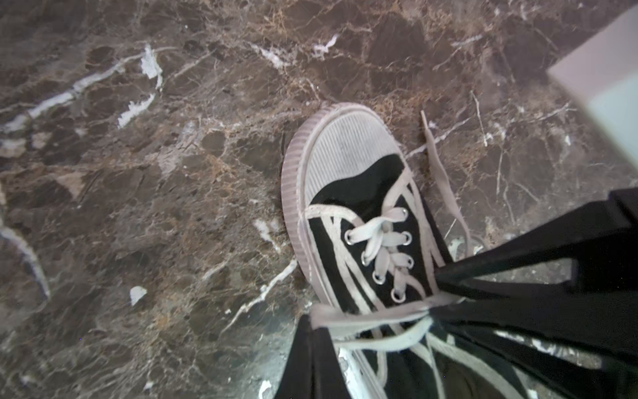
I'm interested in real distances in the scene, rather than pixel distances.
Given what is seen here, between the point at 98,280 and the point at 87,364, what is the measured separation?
4.5cm

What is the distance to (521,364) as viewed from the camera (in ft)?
0.34

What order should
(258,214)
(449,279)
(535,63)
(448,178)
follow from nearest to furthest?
1. (449,279)
2. (258,214)
3. (448,178)
4. (535,63)

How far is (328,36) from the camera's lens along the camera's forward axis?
0.627ft

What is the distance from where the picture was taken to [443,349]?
128 mm

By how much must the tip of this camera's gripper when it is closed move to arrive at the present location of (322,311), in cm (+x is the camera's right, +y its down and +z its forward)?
(0.8, 1.0, 3.7)

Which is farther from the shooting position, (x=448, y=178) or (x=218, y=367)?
(x=448, y=178)

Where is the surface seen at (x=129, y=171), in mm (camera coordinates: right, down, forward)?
(-116, -17, 144)

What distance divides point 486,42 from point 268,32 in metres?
0.24

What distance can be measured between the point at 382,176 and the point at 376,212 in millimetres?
23

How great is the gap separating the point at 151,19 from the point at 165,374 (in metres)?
0.22

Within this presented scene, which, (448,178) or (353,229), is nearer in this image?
(353,229)

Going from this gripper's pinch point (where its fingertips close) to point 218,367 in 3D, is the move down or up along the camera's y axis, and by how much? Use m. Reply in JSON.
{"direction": "down", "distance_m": 0.053}

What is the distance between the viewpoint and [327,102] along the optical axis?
185 millimetres

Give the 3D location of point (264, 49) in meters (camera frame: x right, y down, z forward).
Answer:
(-0.036, -0.111, 0.175)

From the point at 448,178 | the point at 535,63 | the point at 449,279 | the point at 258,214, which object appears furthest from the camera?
the point at 535,63

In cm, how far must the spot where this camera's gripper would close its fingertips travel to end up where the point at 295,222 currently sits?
6.1

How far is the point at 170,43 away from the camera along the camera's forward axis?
6.22 inches

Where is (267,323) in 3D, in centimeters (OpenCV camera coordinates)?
(-2.9, 8.1, 15.7)

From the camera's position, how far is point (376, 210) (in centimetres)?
14.8

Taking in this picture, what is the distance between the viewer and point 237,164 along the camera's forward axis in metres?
0.16

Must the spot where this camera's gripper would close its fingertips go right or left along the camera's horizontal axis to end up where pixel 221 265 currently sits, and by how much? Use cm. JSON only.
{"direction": "left", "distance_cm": 6.0}

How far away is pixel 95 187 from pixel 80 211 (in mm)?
15

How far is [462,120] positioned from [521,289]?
0.517 feet

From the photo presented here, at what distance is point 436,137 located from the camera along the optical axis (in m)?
0.21

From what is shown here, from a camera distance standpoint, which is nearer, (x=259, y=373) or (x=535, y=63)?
(x=259, y=373)

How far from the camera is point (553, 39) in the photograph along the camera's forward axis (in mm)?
271
